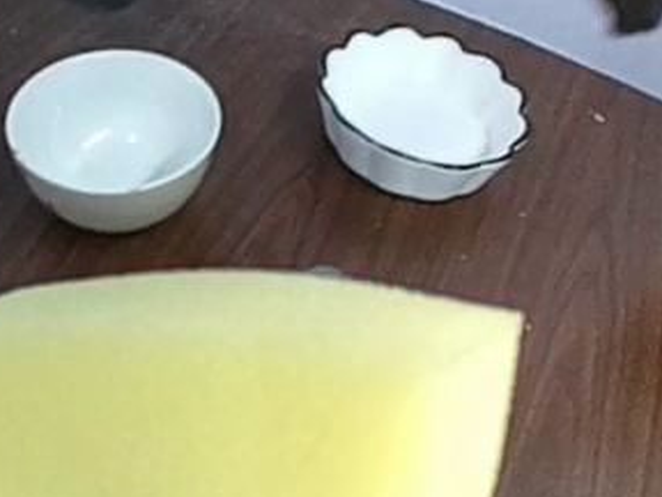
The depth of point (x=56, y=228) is 425 millimeters.
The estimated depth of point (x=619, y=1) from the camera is 73 millimeters.
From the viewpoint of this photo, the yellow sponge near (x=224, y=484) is 67 millimeters away.
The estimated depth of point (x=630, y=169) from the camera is 550 millimeters.
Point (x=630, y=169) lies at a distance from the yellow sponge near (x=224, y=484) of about 543 millimeters.
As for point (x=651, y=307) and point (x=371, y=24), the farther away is point (x=371, y=24).
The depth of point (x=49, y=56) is 524 millimeters.
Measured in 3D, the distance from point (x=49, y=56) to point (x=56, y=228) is 169 millimeters.
